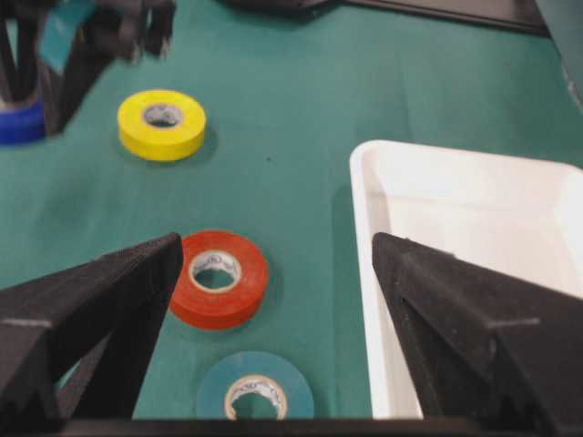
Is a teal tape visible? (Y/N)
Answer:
Y.
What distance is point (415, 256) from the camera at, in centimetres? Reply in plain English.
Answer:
By my estimate, point (415, 256) is 12.5 centimetres from the camera.
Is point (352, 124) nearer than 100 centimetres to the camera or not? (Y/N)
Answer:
Y.
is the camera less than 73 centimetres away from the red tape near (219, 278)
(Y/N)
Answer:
Y.
